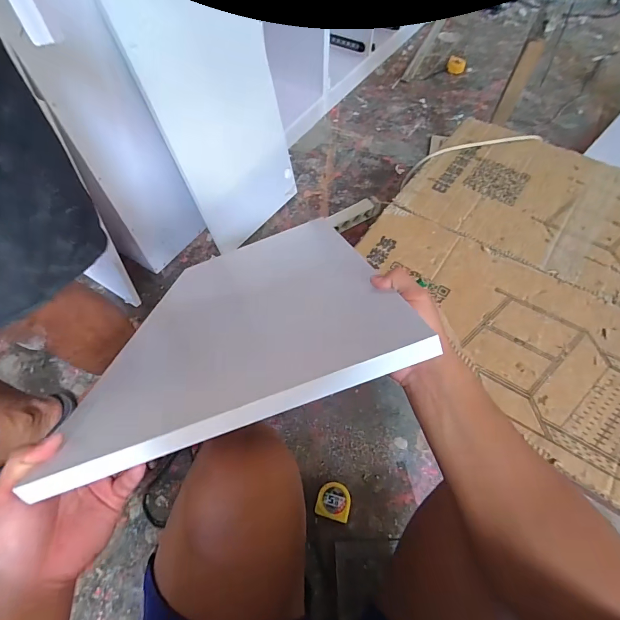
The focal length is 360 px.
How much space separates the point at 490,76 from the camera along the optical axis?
62.57 inches

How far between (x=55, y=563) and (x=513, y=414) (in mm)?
496

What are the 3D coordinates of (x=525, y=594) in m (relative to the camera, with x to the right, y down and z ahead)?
(0.179, 0.235, 0.295)

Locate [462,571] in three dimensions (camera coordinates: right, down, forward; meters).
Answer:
(0.147, 0.253, 0.345)

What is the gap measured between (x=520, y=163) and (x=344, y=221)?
1.701ft

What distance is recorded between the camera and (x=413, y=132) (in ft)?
4.62

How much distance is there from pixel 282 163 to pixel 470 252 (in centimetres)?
75.3

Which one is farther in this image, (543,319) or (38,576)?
(543,319)

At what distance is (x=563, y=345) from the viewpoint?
49.0 centimetres

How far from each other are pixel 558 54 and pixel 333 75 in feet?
3.85

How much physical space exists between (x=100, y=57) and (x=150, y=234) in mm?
406

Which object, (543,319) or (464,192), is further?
(464,192)

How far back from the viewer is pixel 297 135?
1375 millimetres

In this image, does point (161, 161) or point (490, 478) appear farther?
point (161, 161)

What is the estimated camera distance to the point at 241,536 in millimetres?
343

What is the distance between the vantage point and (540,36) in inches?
35.06

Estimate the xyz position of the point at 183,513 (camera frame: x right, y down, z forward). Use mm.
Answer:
(-128, 205, 361)

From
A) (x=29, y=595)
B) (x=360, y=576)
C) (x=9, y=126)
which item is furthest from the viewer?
(x=360, y=576)

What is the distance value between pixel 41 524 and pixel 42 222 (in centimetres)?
30.8

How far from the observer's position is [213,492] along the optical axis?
1.171 ft

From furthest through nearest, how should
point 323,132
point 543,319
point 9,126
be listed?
point 323,132, point 543,319, point 9,126

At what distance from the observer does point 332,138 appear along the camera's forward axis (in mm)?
1397

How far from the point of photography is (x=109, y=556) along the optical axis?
0.71 meters
